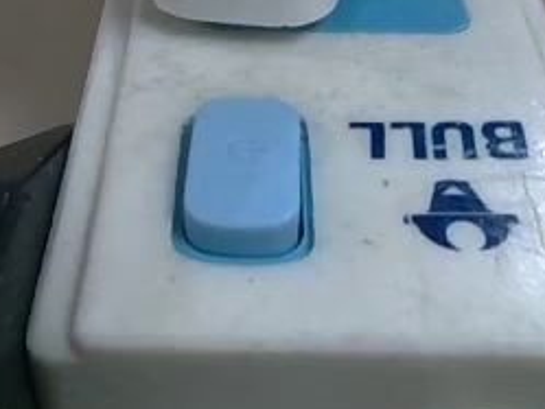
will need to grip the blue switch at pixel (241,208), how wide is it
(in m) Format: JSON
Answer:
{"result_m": 0.012}
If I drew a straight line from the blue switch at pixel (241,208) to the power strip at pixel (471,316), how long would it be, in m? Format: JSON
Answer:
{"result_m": 0.023}
